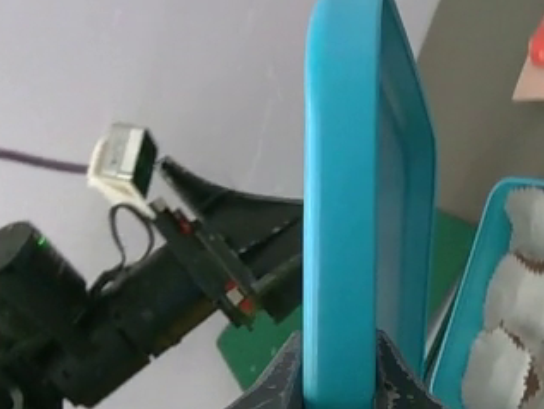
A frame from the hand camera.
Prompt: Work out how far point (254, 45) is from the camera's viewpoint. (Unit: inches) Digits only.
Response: 31.3

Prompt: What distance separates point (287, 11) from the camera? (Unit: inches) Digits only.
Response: 31.3

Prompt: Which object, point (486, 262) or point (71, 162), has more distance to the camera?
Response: point (71, 162)

